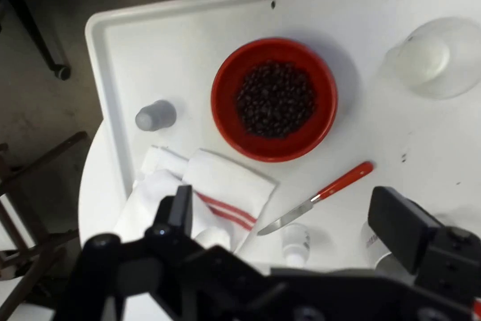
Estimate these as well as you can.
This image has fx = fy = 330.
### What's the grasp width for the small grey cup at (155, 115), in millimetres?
around 39mm

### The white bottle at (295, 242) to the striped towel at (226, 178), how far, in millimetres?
around 146mm

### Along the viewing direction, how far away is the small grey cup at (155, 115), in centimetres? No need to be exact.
around 48cm

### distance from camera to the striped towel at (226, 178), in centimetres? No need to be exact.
around 53cm

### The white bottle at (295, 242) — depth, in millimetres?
around 502mm

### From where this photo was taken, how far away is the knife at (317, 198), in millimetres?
around 505mm

